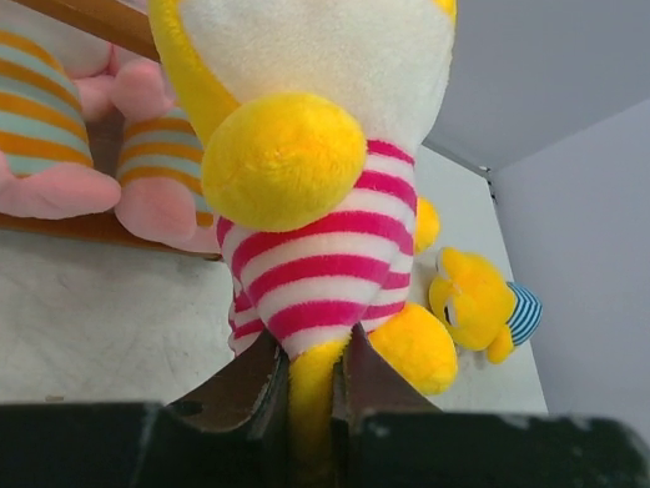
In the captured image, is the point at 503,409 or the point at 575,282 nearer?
the point at 503,409

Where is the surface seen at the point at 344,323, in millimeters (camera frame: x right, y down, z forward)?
(4, 18, 109)

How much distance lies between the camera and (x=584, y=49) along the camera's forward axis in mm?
639

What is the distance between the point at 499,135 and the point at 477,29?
280mm

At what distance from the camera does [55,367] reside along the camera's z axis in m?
0.30

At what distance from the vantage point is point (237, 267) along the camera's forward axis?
120mm

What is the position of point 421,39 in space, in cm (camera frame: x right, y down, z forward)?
(2.4, -5.1, 12.4)

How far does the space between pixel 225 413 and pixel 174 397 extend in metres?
0.30

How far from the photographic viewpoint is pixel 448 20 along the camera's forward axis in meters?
0.13

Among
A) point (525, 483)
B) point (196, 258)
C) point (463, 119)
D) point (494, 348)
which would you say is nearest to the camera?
point (525, 483)

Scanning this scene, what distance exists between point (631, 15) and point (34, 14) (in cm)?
64.5

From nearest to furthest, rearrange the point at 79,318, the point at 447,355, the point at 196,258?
1. the point at 447,355
2. the point at 79,318
3. the point at 196,258

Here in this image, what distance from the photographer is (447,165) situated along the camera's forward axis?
0.80 m

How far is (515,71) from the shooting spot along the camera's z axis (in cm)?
67.1

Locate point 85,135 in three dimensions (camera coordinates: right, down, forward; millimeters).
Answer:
(-136, -61, 282)

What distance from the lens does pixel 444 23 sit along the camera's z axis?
0.13 m

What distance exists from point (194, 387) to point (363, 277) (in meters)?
0.28

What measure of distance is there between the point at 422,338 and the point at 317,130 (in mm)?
86

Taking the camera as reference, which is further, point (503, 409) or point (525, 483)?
point (503, 409)

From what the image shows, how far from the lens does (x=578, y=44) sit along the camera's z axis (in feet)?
2.07

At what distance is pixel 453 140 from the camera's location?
0.83m

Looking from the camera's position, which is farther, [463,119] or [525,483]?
[463,119]

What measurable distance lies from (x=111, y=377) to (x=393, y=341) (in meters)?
0.24
